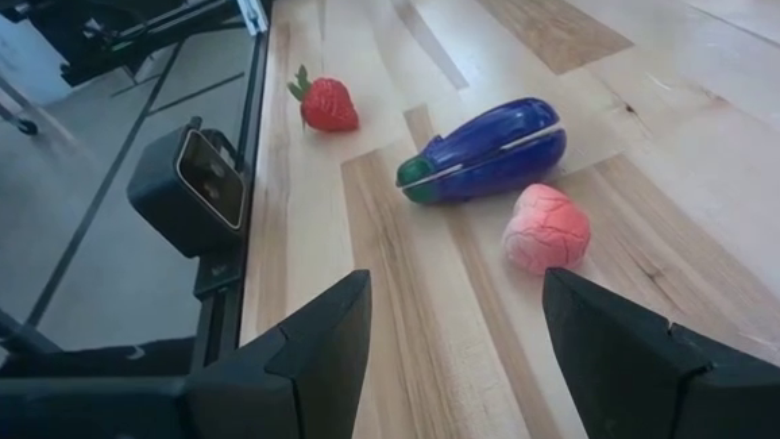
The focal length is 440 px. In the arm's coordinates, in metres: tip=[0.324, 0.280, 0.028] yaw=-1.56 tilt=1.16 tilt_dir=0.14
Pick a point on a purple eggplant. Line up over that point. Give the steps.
Purple eggplant: at (483, 150)
Going straight down, the gripper lands at: (492, 364)
Error right in the picture ≈ 0.010 m (measured parallel to the ground, though from here the point appears left of the landing spot)
Error up in the picture ≈ 0.078 m
Picture right, in the arm's axes = (cos(yaw), sin(yaw)) = (cos(-1.56), sin(-1.56)) = (0.011, -1.000)
Picture up, in the arm's axes = (-sin(yaw), cos(yaw)) = (1.000, 0.011)
Move = error right × picture right + error up × picture up = 0.010 × (0.011, -1.000) + 0.078 × (1.000, 0.011) = (0.078, -0.009) m
Target = tip + move = (0.324, 0.280) + (0.078, -0.009) = (0.402, 0.271) m
Distance to move = √(0.078² + (-0.009)²) = 0.079 m
Already lined up (within 0.02 m)? 0.079 ≥ 0.02, so no
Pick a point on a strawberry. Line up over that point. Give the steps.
Strawberry: at (328, 103)
Going straight down, the gripper lands at: (492, 364)
Error right in the picture ≈ -0.075 m
Error up in the picture ≈ 0.162 m
Picture right, in the arm's axes = (cos(yaw), sin(yaw)) = (cos(-1.56), sin(-1.56)) = (0.011, -1.000)
Picture up, in the arm's axes = (-sin(yaw), cos(yaw)) = (1.000, 0.011)
Move = error right × picture right + error up × picture up = -0.075 × (0.011, -1.000) + 0.162 × (1.000, 0.011) = (0.161, 0.077) m
Target = tip + move = (0.324, 0.280) + (0.161, 0.077) = (0.485, 0.357) m
Distance to move = √(0.161² + 0.077²) = 0.178 m
Already lined up (within 0.02 m)? 0.178 ≥ 0.02, so no
